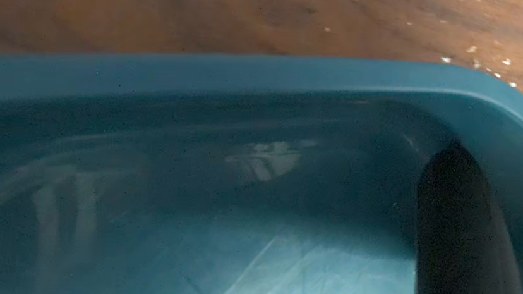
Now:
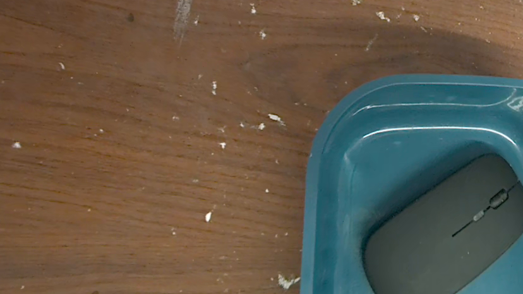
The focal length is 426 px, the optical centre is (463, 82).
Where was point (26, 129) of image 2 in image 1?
out of view
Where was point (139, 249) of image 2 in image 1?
out of view
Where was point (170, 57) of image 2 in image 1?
out of view
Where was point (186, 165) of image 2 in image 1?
out of view
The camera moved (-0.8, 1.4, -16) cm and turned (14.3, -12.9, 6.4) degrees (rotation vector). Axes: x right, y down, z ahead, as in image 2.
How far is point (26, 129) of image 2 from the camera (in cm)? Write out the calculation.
Same point in image 1: out of view, so can't triangulate
Depth by eye ≈ 22.3 cm
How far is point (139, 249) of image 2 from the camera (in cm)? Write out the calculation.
Same point in image 1: out of view, so can't triangulate
Depth by eye ≈ 22.6 cm
